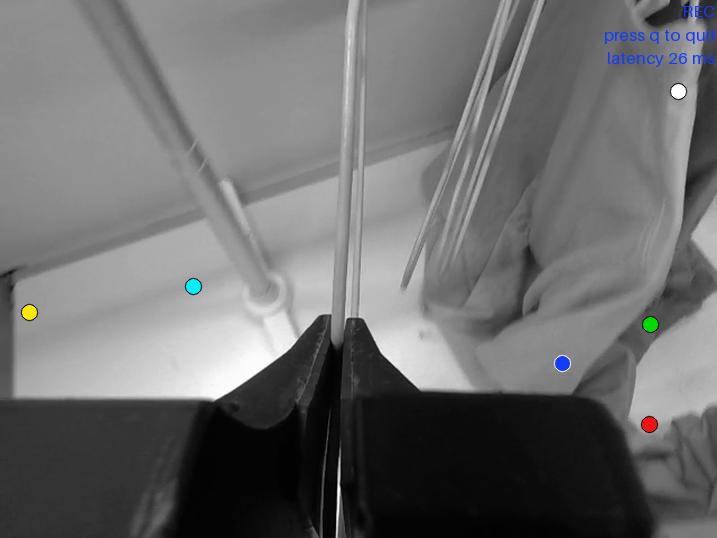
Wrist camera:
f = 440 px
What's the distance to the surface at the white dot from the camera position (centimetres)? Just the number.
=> 23.2
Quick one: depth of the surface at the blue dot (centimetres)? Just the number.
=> 33.5
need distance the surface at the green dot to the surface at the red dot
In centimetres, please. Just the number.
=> 10.4
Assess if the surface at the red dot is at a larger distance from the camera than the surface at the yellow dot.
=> No
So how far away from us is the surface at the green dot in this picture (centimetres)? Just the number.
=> 46.8
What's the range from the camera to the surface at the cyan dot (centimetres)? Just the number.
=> 56.6
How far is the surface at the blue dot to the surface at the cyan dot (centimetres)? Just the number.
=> 43.9
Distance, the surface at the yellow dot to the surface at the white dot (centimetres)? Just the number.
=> 70.6
